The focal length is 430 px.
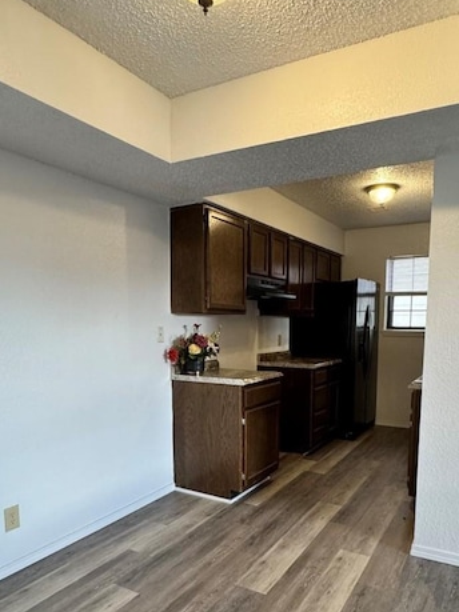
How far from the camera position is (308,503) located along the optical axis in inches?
118

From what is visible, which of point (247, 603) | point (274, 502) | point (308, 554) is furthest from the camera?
point (274, 502)

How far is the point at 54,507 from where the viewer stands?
8.00 feet

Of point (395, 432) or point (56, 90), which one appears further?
point (395, 432)

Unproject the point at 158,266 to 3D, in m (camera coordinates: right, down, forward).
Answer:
(-0.52, -0.25, 3.33)

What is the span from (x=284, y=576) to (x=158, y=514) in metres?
1.15

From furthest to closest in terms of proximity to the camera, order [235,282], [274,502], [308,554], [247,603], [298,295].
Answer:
[298,295] → [235,282] → [274,502] → [308,554] → [247,603]

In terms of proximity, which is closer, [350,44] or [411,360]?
[350,44]

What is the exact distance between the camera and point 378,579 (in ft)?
6.64

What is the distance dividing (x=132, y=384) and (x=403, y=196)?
10.1 ft

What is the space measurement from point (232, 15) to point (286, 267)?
266 cm

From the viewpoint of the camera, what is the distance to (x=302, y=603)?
1848mm

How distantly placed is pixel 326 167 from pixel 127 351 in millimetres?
1732

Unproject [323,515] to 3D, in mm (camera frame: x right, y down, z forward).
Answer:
(662, 1487, 2797)

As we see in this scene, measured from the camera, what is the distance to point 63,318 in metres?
2.63

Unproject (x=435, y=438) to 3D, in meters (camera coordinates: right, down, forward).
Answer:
(1.16, 0.76, 2.29)

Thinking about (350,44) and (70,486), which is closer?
(350,44)

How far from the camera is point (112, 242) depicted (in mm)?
2989

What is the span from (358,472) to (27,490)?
267 cm

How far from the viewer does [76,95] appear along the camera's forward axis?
2.05 m

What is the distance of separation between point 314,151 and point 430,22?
2.18 feet

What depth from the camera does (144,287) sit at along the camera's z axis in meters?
3.20

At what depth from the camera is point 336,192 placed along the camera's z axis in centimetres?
420
